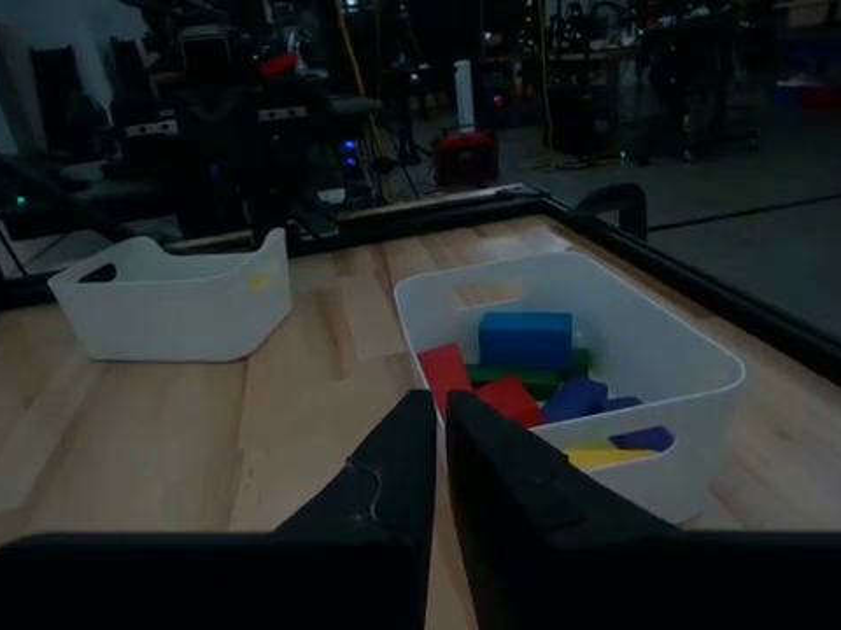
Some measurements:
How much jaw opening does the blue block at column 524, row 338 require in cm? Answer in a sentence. I'd put it at 3.8 centimetres.
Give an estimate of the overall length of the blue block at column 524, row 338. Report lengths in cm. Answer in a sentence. It's about 6.1 centimetres long.
